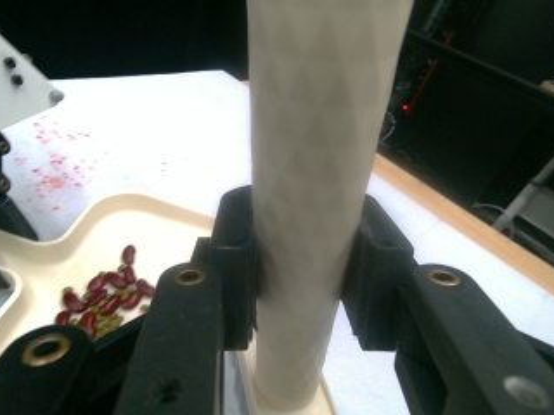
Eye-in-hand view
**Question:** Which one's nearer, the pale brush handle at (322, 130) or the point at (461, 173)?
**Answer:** pale brush handle at (322, 130)

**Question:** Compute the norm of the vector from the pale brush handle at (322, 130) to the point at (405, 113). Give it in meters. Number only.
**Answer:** 2.015

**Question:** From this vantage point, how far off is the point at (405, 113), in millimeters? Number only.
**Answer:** 1917

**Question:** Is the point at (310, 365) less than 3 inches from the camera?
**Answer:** No.

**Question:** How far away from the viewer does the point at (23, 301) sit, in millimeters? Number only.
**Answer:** 204

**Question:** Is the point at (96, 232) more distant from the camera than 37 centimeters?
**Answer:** No.

